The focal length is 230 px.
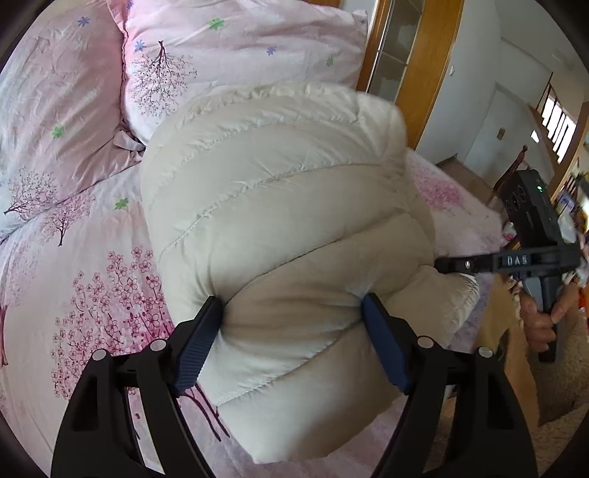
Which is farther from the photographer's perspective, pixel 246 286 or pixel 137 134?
pixel 137 134

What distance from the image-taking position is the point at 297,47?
0.320m

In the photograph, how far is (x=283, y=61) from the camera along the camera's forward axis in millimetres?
335

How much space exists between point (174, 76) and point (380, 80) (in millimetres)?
1579

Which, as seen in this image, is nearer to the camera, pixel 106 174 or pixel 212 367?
pixel 212 367

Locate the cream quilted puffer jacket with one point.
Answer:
(280,228)

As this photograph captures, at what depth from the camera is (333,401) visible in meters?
0.080

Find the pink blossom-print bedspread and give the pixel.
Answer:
(92, 294)

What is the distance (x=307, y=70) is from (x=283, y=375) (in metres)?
0.506

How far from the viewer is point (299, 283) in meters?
0.099

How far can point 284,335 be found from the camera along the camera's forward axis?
93 mm

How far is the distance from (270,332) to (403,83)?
1867mm

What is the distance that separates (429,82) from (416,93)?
6.21 inches

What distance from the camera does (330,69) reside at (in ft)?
1.301

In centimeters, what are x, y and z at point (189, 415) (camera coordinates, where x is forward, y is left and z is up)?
(12.4, 8.0, -13.7)

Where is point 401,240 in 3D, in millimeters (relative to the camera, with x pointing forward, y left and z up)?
(124, -65, 0)

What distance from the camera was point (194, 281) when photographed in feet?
0.372

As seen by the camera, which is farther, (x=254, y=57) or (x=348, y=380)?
(x=254, y=57)

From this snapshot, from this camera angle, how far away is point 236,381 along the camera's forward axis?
9.2 centimetres
